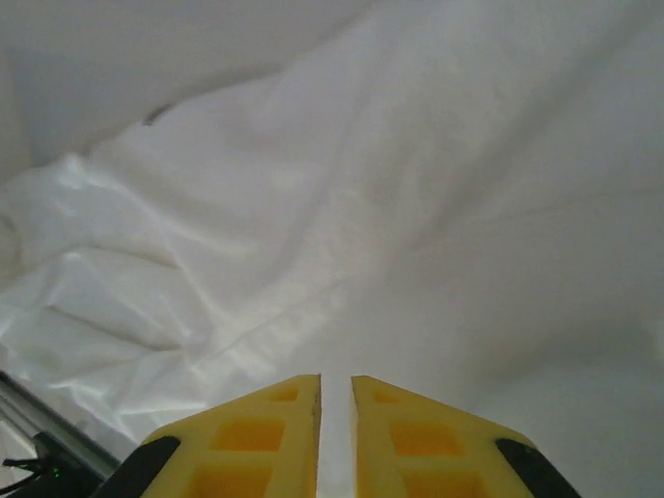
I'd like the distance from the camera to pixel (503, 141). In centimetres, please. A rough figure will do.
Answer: about 11cm
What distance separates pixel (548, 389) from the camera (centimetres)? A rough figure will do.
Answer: about 12cm
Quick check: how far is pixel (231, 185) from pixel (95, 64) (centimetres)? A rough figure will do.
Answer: about 13cm
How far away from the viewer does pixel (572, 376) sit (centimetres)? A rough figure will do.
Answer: about 11cm
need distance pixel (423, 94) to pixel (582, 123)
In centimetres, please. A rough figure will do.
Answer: about 4cm
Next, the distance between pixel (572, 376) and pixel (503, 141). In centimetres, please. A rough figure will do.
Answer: about 7cm
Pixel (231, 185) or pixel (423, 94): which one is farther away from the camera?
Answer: pixel (231, 185)
